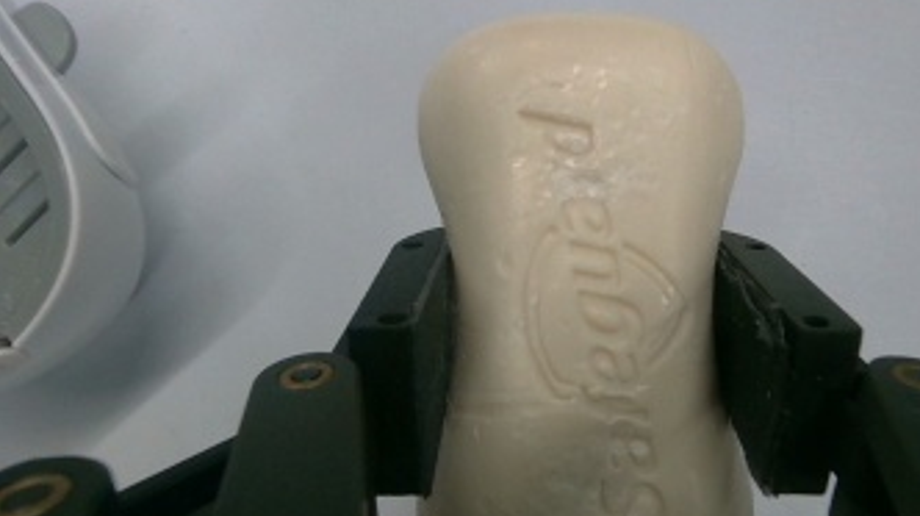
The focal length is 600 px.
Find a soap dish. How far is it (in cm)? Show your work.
Pixel: (40, 237)
Opposite edges: (49, 6), (49, 370)
Size in the image = 370 − 6 = 364 px
True size ≈ 8.9 cm
Distance from the camera = focal length × true size / size in the image = 600 × 8.9 / 364 = 14.7 cm
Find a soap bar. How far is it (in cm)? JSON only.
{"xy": [586, 303], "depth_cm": 8.9}
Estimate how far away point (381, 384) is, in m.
0.077
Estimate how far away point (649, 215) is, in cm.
9.0
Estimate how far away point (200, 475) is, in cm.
7.0
